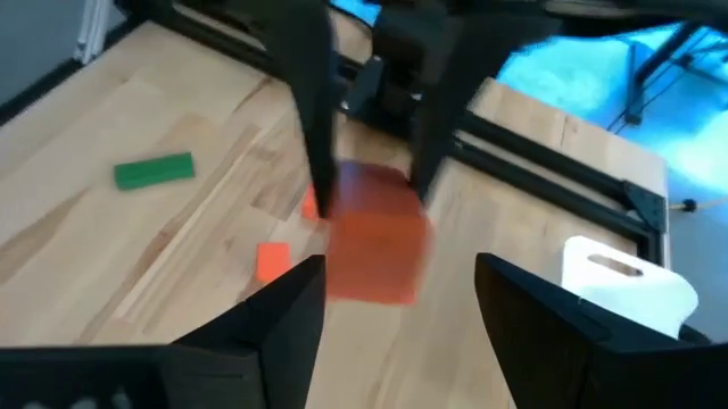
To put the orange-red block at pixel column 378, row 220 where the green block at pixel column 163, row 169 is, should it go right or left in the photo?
Left.
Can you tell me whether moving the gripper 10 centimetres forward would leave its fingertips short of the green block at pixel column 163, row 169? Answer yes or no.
Yes.
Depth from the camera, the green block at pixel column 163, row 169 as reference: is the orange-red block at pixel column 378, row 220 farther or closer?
Closer.
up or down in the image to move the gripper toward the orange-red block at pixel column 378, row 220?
Up.
